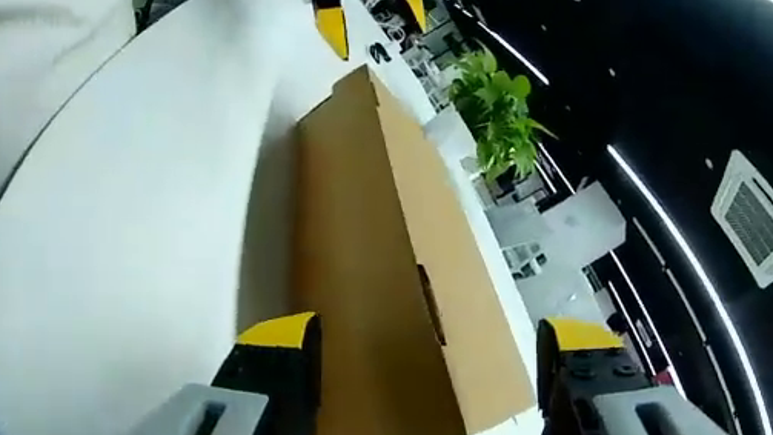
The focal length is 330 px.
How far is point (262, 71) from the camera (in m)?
0.296
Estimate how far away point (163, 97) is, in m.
0.157
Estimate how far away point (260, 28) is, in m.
0.339
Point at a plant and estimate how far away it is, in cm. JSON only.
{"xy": [489, 99], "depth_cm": 78.7}
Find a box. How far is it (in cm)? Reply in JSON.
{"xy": [424, 369], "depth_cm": 11.8}
